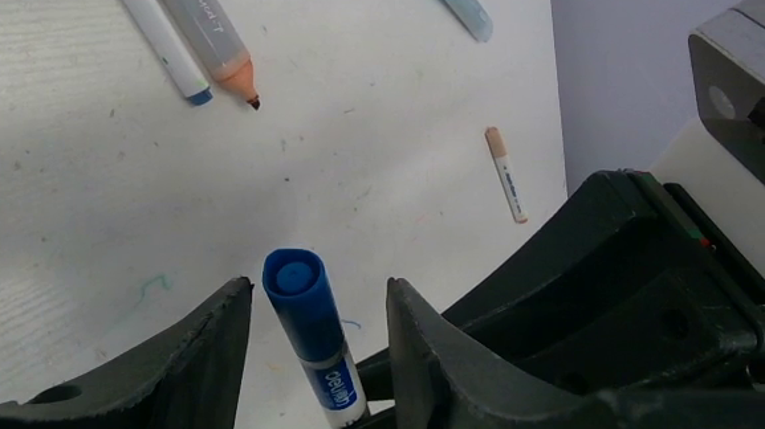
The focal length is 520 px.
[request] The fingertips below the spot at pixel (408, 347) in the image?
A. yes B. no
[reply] B
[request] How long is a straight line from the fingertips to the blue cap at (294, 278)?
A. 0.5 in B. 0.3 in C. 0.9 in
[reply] C
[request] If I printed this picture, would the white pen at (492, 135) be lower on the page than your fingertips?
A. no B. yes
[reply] A
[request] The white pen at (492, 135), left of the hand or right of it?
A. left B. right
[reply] B
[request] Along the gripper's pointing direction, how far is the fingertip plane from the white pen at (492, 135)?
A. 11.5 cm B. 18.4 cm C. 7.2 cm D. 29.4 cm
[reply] D
